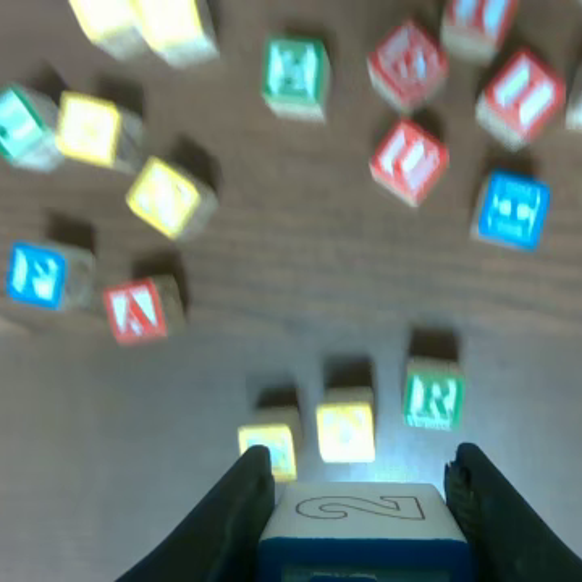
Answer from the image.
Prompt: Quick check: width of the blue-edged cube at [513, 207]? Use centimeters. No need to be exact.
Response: About 3 cm

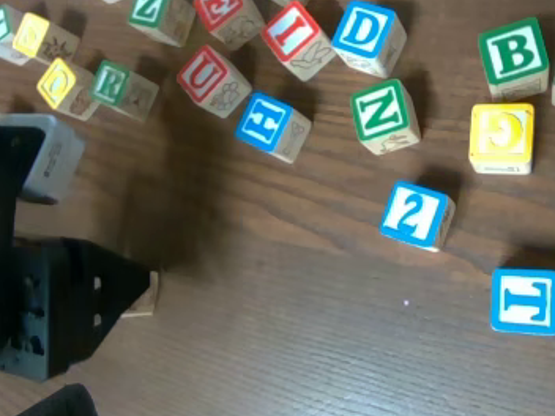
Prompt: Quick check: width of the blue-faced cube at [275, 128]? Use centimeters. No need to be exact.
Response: About 4 cm

